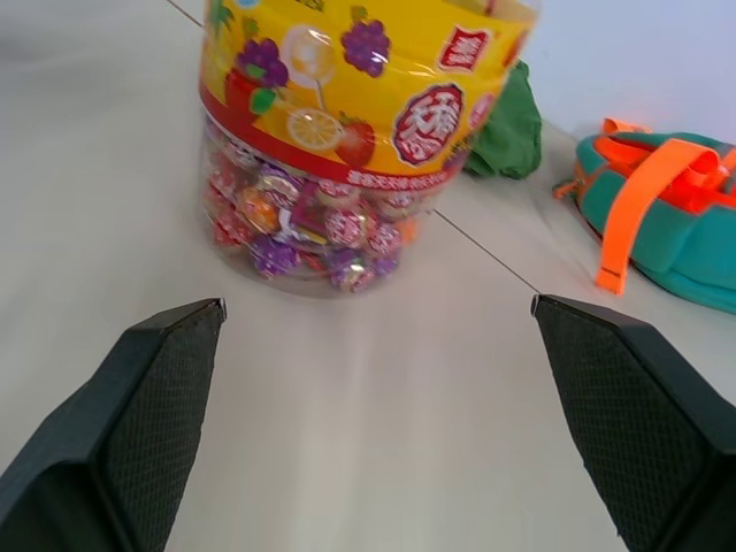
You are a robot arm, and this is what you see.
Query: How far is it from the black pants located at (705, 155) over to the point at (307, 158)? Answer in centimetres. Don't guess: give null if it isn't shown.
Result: null
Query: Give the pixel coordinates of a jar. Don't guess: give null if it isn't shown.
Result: (345, 138)
